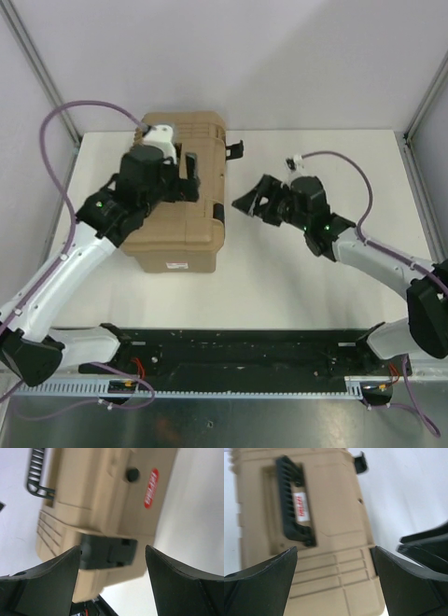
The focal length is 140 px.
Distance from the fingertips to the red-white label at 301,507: 6 inches.
